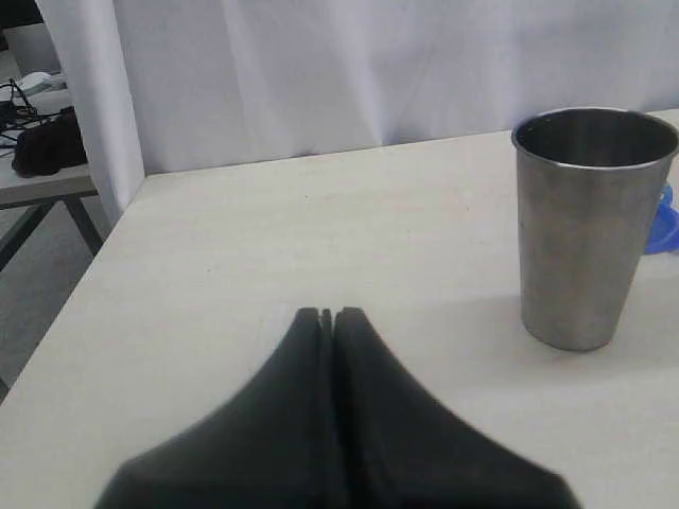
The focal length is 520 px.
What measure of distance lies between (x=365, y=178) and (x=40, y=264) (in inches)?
69.78

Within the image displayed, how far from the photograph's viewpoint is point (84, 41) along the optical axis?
1.886 ft

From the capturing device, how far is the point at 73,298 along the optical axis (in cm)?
49.4

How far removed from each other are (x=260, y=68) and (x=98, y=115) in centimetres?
19.7

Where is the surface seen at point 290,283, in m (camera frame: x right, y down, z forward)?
(-0.042, 0.047, 0.464)

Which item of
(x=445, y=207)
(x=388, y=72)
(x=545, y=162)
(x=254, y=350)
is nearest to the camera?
(x=545, y=162)

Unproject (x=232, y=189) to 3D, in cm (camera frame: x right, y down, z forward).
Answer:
(-13.0, -5.1, 64.8)

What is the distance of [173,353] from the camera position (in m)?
0.409

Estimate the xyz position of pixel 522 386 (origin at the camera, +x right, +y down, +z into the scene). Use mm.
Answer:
(118, 100, 336)

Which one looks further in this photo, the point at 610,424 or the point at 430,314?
the point at 430,314

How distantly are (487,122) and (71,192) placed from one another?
0.590 metres

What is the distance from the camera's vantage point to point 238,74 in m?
0.643

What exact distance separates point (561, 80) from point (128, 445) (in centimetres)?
61.3

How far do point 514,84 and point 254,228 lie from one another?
37.1cm

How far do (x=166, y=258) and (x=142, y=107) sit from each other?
0.236 metres

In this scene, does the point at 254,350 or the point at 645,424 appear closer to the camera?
the point at 645,424

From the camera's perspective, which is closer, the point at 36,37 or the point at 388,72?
the point at 388,72

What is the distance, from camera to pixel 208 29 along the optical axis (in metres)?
0.614

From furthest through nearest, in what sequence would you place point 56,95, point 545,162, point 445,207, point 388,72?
point 56,95 > point 388,72 > point 445,207 > point 545,162

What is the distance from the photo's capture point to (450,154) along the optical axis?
641 millimetres

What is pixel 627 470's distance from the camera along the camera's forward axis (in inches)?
11.05

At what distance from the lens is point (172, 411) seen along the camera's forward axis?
0.360 metres

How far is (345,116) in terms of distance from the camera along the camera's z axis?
0.673m
